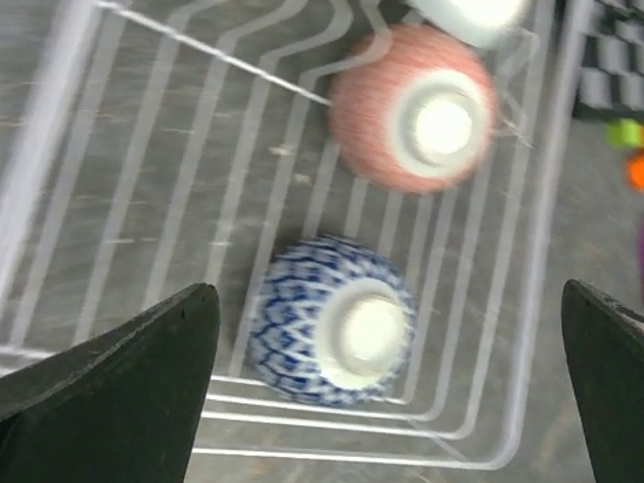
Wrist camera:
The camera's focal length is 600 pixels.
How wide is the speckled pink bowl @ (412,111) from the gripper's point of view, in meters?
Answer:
Just about 0.108 meters.
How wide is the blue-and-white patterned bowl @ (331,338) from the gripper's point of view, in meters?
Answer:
Just about 0.100 meters.
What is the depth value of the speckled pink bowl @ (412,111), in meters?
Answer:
Roughly 0.358 meters from the viewpoint.
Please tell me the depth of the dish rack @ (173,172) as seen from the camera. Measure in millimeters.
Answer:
Roughly 368 millimeters from the viewpoint.
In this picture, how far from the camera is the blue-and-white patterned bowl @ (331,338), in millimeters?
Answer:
349 millimeters or so.
